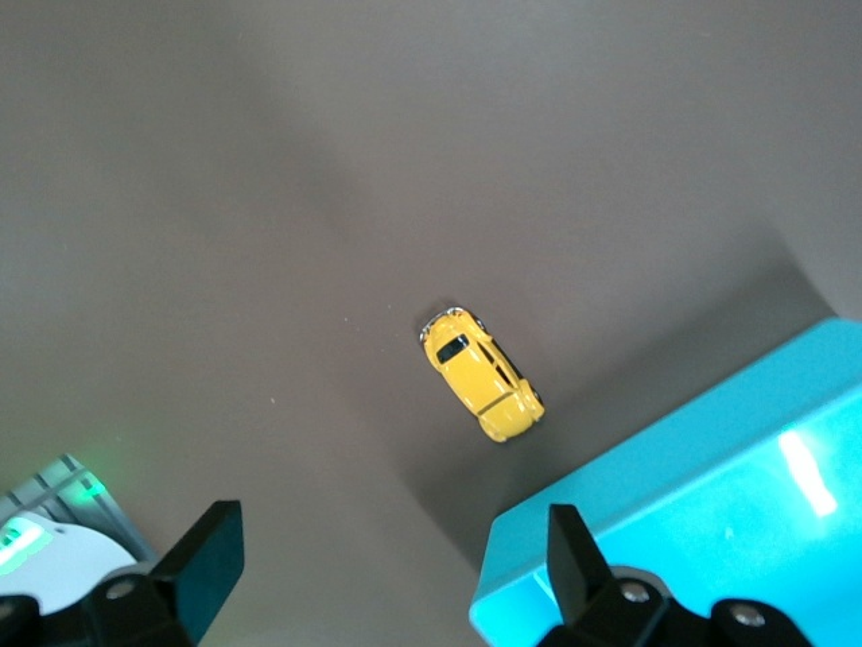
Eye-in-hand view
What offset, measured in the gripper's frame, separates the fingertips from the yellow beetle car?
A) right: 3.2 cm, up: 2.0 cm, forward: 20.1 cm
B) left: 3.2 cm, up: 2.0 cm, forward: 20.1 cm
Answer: A
